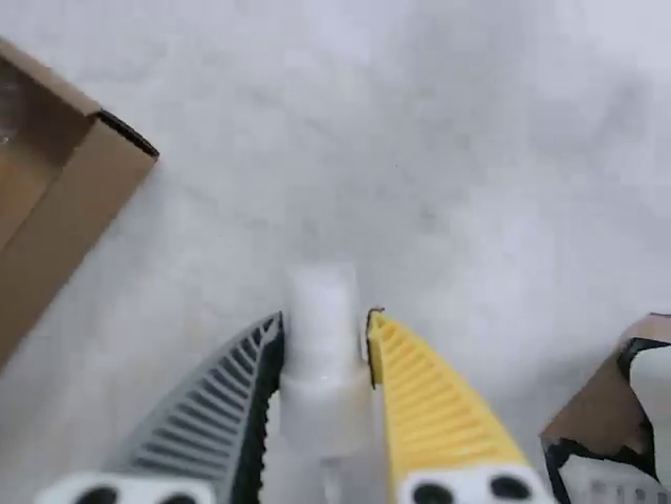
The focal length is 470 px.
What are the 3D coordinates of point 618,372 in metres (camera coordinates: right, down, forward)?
(0.115, 0.048, 0.195)

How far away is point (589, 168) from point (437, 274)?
80 millimetres

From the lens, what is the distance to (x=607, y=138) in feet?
0.675

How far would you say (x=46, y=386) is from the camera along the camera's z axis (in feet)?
0.678

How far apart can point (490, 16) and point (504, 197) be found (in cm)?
8.1

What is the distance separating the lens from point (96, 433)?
0.206m

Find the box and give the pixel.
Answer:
[52,201]

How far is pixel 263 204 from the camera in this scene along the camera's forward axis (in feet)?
0.685

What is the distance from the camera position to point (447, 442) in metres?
0.090

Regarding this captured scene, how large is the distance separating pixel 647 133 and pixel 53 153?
26.1 cm

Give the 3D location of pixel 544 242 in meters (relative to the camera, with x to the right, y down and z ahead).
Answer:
(0.089, -0.005, 0.204)

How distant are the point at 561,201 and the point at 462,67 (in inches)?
2.85

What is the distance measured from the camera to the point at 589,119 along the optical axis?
0.206 meters

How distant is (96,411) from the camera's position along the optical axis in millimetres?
206

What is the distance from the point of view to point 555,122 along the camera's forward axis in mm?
207
